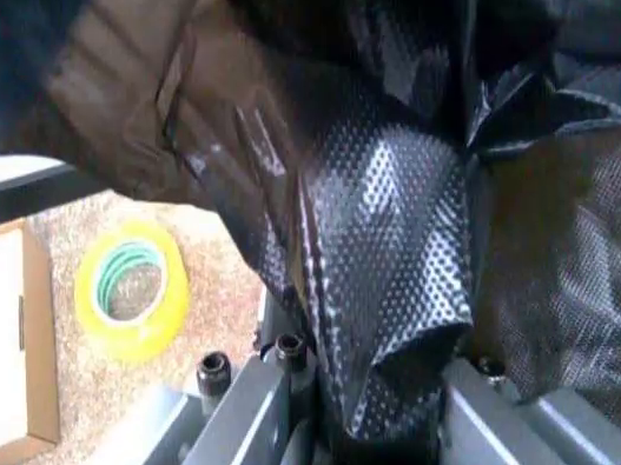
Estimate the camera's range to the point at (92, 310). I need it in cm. Close to 41.4cm.
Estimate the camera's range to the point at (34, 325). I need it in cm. Close to 40.0cm.
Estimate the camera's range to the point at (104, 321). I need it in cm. Close to 40.9cm.
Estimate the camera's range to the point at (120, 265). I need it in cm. Close to 45.8cm.
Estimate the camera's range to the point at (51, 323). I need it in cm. Close to 43.5cm.
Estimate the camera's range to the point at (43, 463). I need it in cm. Close to 37.9cm.
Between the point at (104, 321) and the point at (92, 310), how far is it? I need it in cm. Best guess: 1.9cm.
